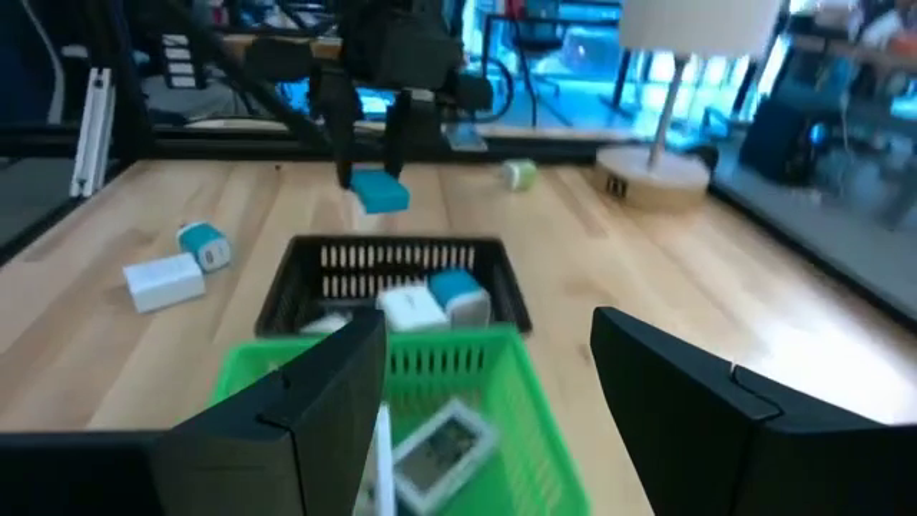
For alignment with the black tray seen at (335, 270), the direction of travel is left.
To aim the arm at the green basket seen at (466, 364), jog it 0 in to the left and 4 in down.
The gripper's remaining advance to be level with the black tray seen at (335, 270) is 9 in.
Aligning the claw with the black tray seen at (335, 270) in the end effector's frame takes 4 in to the left and 3 in down.
